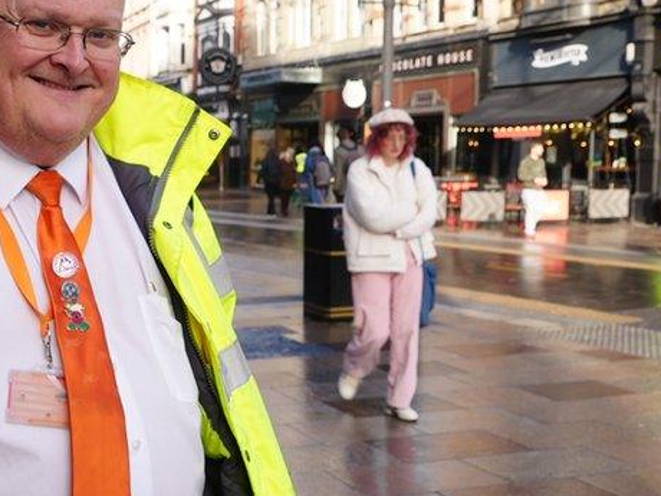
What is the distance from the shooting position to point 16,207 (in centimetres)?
202

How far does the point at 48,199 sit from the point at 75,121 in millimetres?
131

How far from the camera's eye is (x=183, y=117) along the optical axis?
88.9 inches

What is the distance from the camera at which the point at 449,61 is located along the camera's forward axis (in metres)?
36.1

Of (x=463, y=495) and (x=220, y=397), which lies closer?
(x=220, y=397)

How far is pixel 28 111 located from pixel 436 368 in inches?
309

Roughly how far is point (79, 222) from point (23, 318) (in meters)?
0.21

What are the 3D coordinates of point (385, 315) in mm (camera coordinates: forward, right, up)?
(7684, 321, -396)

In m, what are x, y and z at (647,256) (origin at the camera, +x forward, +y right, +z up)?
(20.13, 4.73, -0.14)

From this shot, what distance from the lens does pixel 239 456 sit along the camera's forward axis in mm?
2145

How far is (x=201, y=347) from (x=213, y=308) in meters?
0.07

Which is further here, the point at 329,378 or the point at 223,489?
the point at 329,378

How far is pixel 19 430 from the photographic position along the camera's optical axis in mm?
1893

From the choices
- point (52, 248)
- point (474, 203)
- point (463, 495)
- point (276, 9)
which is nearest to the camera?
point (52, 248)

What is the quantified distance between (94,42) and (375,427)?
18.9 feet

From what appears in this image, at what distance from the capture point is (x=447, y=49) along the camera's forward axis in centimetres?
3614

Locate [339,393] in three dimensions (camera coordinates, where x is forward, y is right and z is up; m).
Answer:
(8.44, 0.06, -0.94)

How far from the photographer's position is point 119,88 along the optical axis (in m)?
2.23

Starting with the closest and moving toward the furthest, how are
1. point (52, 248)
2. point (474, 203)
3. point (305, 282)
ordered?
1. point (52, 248)
2. point (305, 282)
3. point (474, 203)

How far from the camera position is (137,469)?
6.51ft

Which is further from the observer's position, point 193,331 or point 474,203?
point 474,203

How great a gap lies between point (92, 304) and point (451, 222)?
25.3 meters

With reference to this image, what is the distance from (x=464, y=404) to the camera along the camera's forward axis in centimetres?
831
